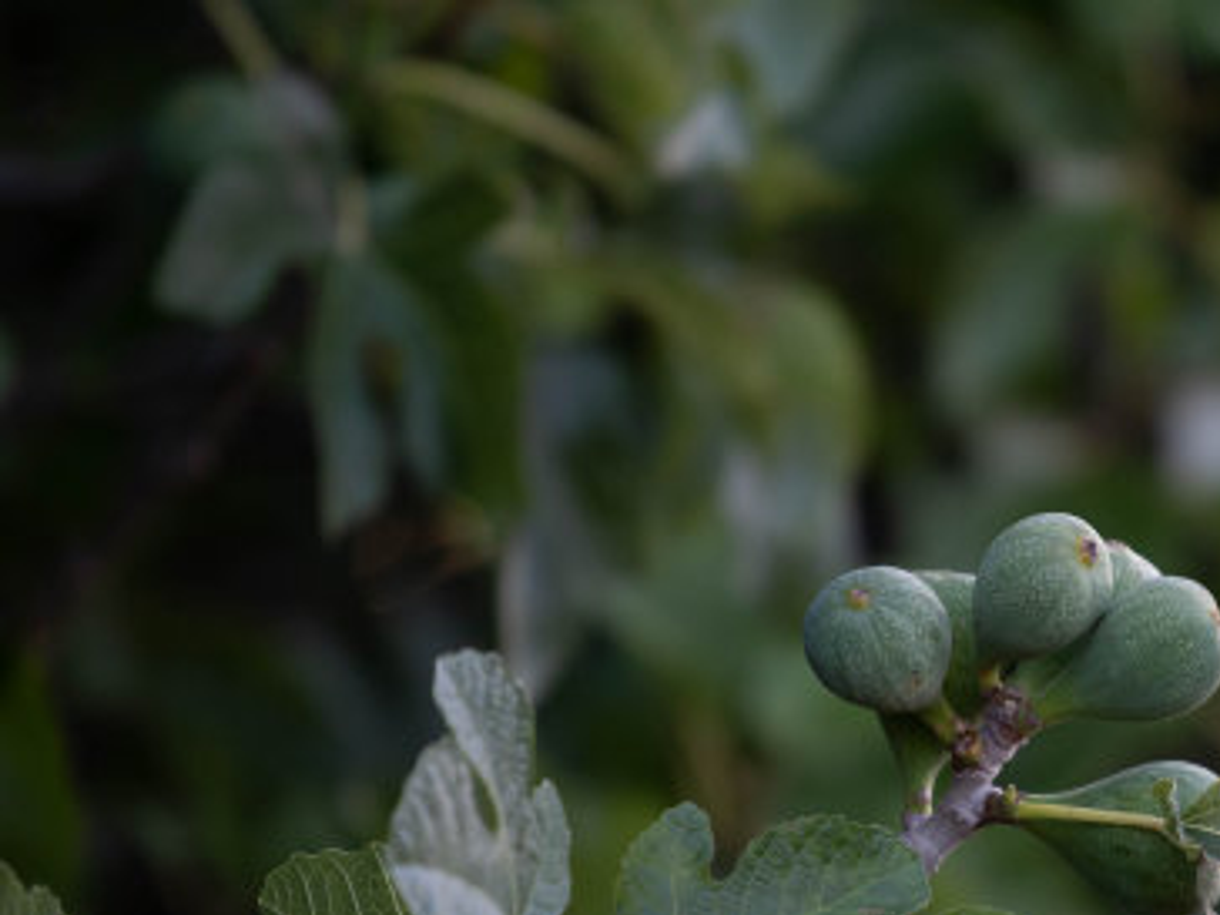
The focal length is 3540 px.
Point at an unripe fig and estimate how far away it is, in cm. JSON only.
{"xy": [1127, 849], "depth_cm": 74.9}
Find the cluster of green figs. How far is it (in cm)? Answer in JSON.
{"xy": [1054, 672], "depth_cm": 76.4}
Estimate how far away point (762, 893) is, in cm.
71.8
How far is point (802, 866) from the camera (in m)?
0.72
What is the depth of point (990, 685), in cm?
76.2
